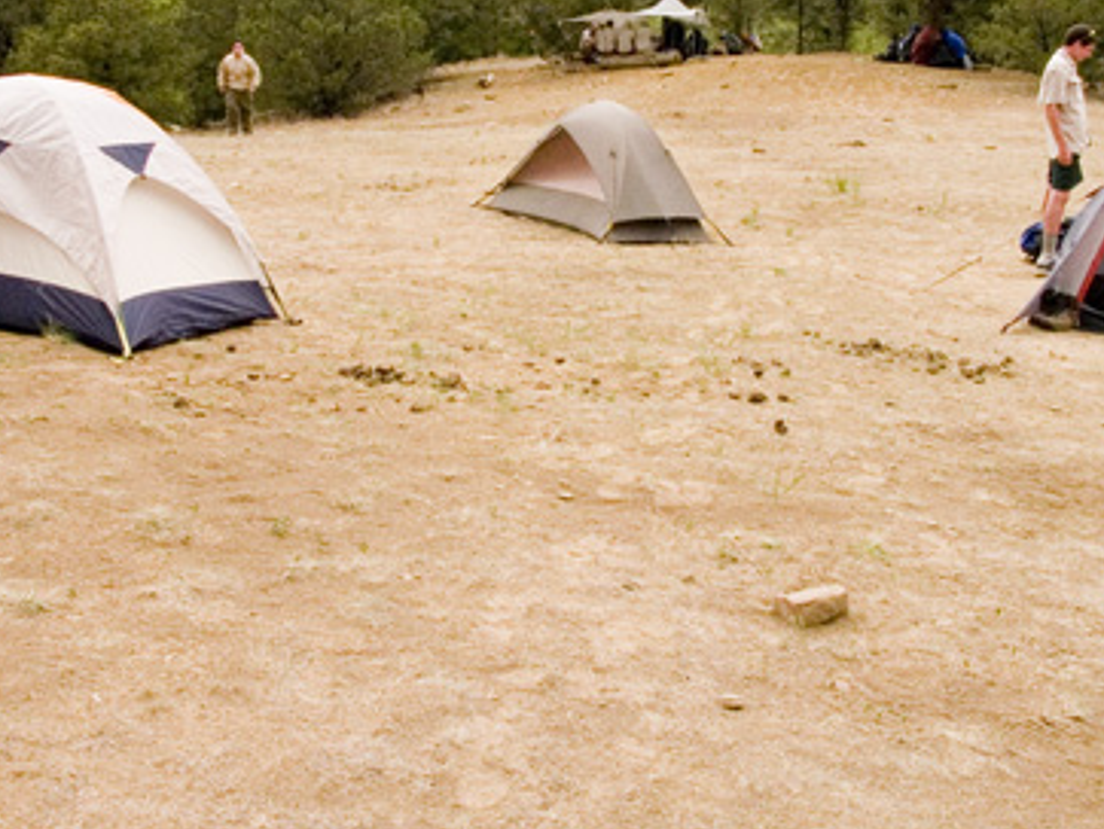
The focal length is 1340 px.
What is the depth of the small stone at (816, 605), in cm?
524.6
